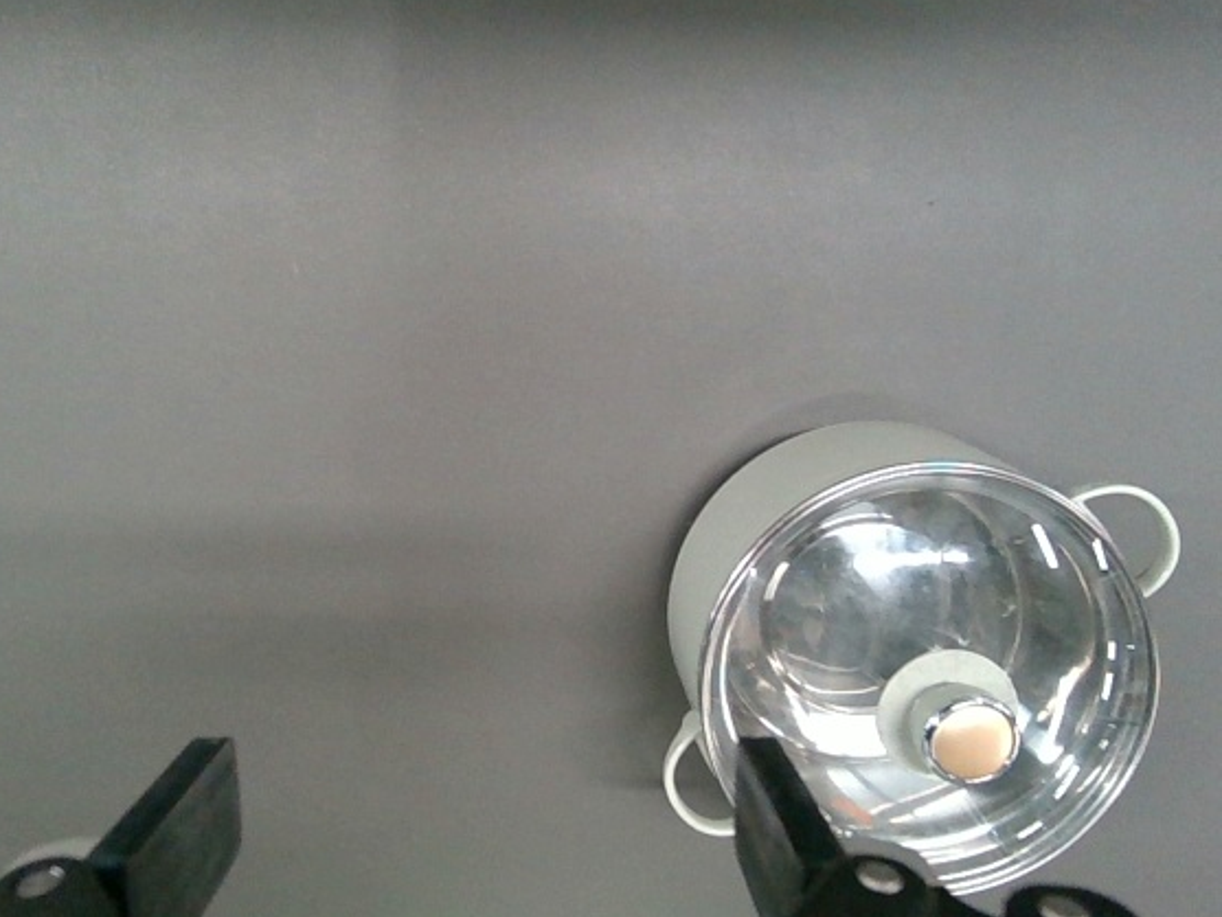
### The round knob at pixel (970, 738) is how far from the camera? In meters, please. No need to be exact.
0.39 meters

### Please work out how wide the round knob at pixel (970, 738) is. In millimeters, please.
42 millimeters

